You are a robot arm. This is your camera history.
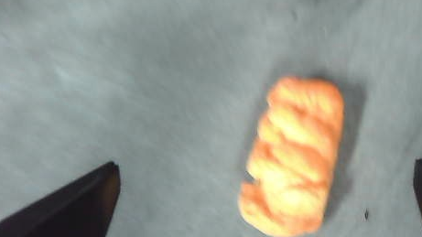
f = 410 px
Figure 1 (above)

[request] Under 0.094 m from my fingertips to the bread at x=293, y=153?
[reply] No
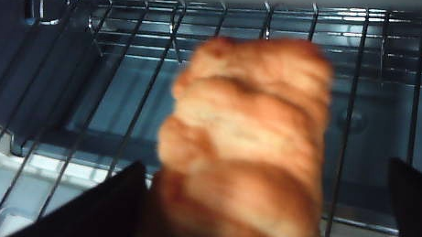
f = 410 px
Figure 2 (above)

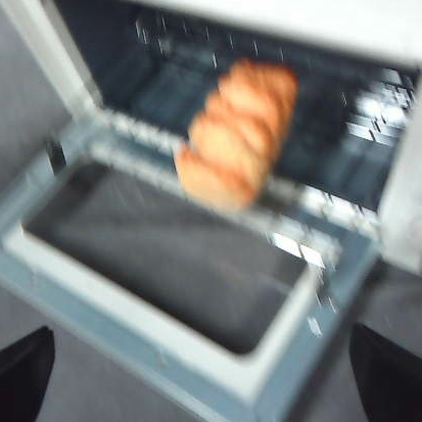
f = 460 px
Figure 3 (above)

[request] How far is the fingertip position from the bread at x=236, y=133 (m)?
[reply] 0.19 m
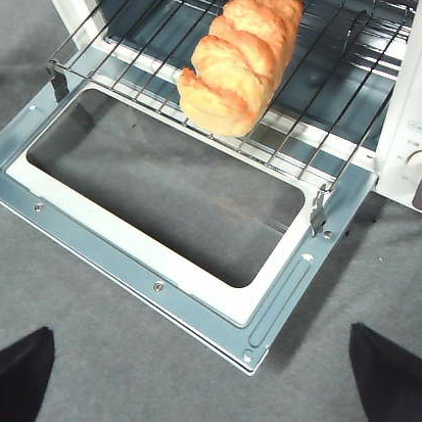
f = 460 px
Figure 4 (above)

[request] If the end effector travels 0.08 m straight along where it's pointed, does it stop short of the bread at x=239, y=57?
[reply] Yes
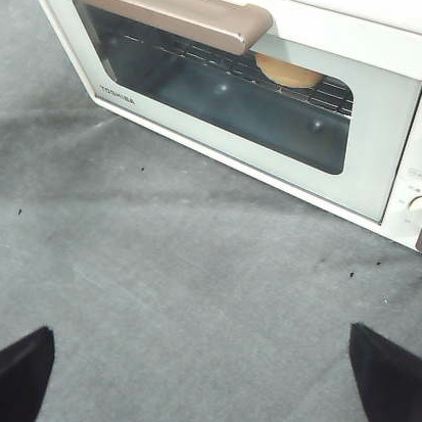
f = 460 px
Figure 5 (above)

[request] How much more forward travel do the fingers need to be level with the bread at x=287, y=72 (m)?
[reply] 0.23 m
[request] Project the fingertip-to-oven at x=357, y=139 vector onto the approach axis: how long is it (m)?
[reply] 0.18 m
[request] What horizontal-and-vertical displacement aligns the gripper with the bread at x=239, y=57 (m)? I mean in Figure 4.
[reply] Right 0.02 m, up 0.07 m
